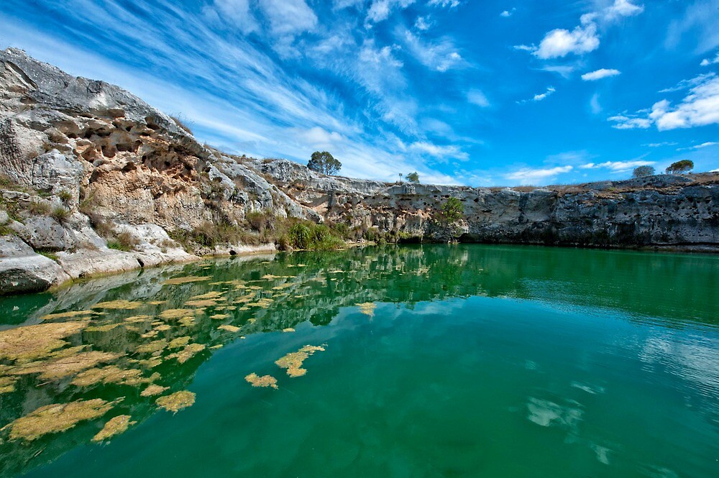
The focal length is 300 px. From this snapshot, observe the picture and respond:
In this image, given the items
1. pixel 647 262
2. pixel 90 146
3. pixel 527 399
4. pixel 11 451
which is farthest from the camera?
pixel 647 262

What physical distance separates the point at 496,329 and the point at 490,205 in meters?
45.3

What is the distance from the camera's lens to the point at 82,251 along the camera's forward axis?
12031 millimetres

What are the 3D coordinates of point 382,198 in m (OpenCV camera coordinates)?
(3.47, -6.28, 46.00)

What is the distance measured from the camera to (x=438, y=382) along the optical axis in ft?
16.6

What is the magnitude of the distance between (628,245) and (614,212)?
4681mm

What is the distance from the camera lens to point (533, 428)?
3.96 metres

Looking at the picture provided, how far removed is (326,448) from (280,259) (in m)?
18.3

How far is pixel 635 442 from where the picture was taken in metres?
3.72

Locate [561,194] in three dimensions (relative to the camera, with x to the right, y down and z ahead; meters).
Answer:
(30.06, -6.64, 44.72)

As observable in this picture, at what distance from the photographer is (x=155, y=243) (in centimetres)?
1708

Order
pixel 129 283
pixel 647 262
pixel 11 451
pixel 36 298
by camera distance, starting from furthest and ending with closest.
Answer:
pixel 647 262
pixel 129 283
pixel 36 298
pixel 11 451

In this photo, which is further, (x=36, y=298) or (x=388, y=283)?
(x=388, y=283)

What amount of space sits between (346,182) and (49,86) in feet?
106

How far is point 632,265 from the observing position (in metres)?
21.6

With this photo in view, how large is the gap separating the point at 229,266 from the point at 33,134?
10198mm

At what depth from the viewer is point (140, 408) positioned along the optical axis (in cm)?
418

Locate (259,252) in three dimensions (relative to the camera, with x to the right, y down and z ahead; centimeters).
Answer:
(-823, 112, 2461)

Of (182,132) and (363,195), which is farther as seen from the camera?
(363,195)

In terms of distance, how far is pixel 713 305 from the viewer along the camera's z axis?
10.4m

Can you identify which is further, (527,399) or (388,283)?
(388,283)

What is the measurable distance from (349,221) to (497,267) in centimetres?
2500

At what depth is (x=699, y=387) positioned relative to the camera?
5.02 meters
